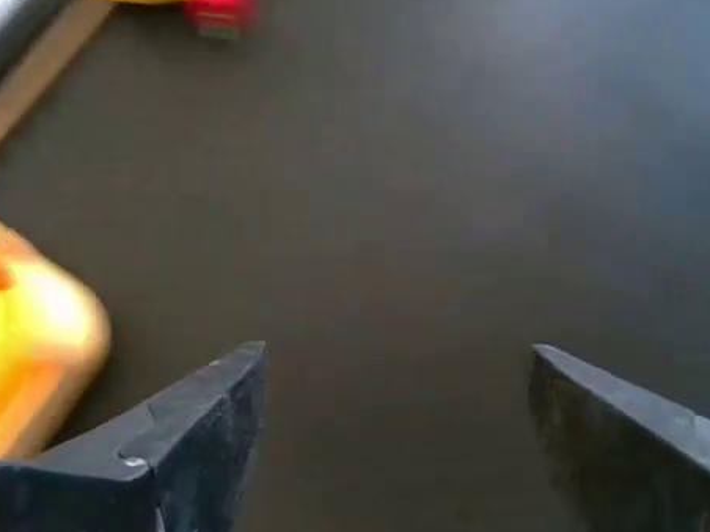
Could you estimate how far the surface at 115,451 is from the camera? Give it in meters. The camera is 0.059 m from the surface at 115,451.
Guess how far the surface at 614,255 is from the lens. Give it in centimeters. Around 27.4 cm.
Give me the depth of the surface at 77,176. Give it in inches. I'd say 10.7 in.
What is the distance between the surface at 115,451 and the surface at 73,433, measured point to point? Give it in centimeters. Just about 22.4 cm.
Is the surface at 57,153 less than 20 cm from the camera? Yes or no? no
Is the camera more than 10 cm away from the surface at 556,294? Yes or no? yes
